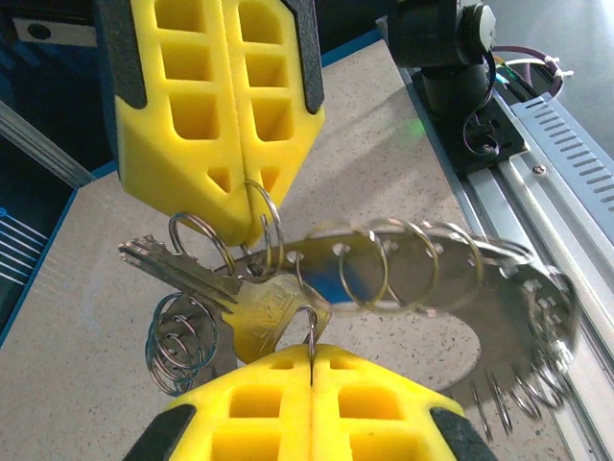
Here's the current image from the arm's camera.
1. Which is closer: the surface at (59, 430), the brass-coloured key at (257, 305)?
The brass-coloured key at (257, 305), by the look of it.
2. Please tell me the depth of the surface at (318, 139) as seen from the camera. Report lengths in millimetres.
Around 528 mm.
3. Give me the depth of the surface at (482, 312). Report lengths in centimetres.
9.5 cm from the camera.
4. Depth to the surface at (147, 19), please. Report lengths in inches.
Approximately 3.0 in.
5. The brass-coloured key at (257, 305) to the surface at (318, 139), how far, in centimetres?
46.2 cm
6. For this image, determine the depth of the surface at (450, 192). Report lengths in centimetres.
Roughly 37.6 cm from the viewpoint.
